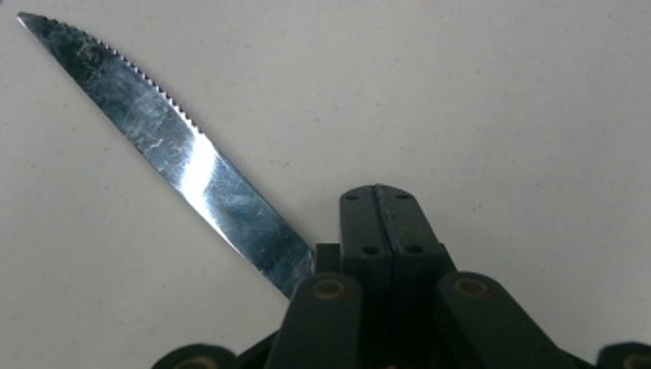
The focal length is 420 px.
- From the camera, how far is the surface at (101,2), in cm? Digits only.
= 11.4
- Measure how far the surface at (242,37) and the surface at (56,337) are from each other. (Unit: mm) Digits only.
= 90
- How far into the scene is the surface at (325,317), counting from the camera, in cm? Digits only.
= 6.1
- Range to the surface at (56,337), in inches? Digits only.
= 4.1
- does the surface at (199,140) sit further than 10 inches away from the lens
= Nope
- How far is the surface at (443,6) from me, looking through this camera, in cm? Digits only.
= 12.0
